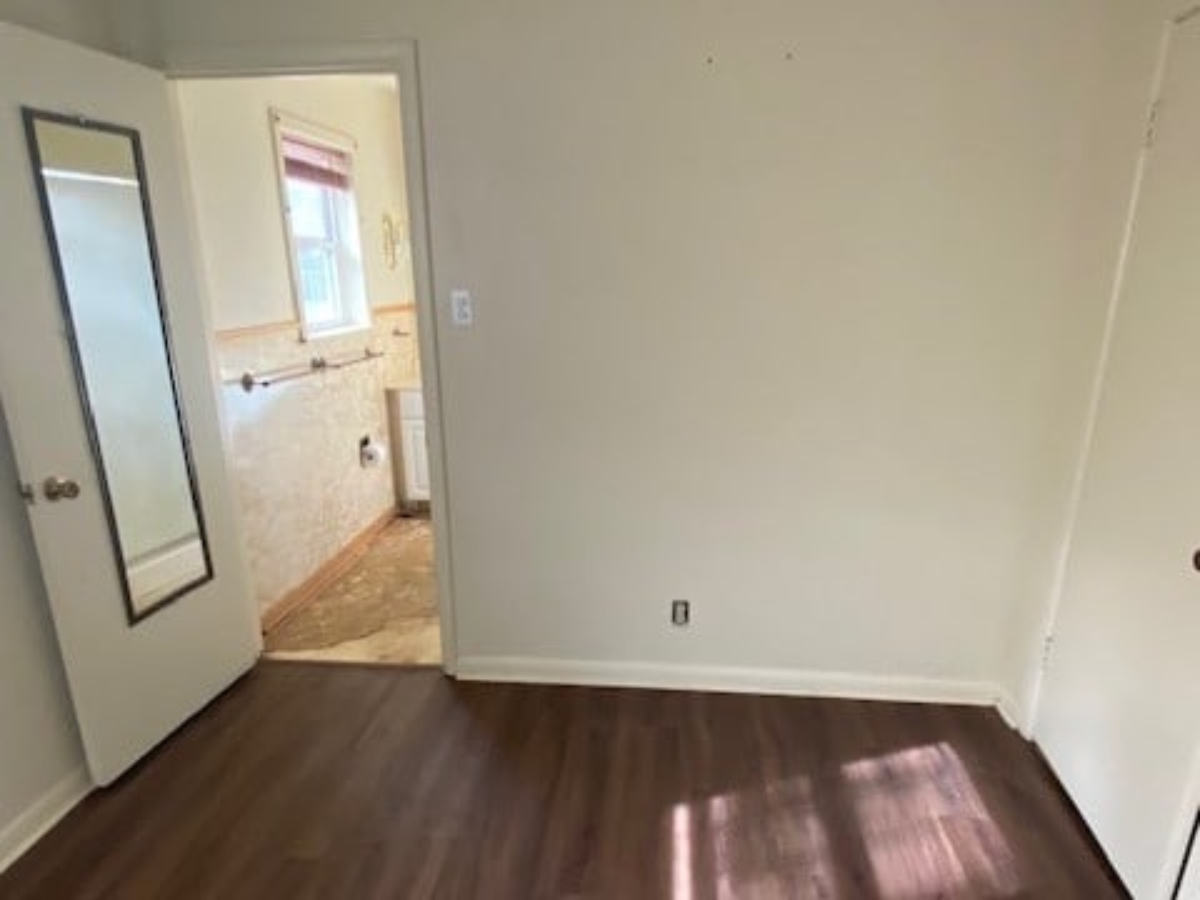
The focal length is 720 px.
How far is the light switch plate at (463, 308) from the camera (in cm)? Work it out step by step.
Opposite edges: (458, 289), (463, 327)
Actual size ≈ 12.3 cm
Apparent size = sqrt((463 - 458)^2 + (327 - 289)^2) = 38 px
Depth = focal length * actual size / apparent size = 720 * 12.3 / 38 = 233.1 cm
